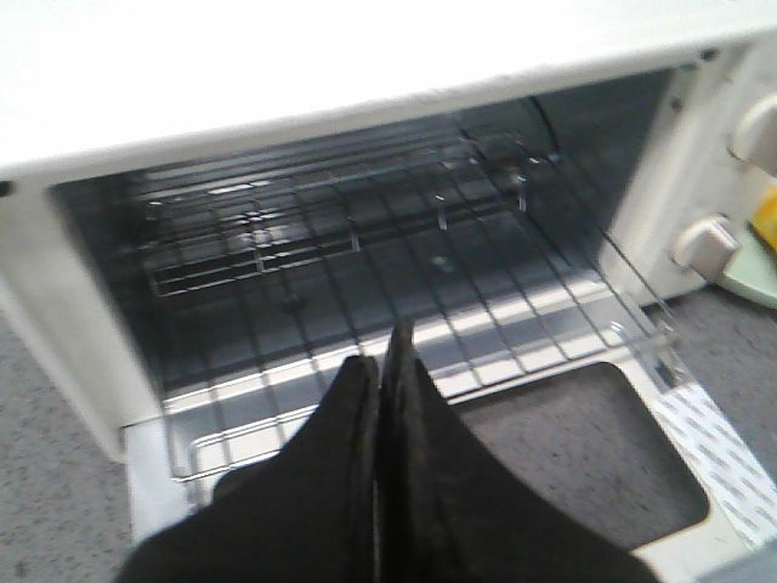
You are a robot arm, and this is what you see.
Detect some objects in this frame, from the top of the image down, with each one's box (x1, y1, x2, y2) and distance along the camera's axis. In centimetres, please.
white toaster oven: [0, 0, 777, 582], 39.0 cm
green plate: [718, 230, 777, 309], 41.5 cm

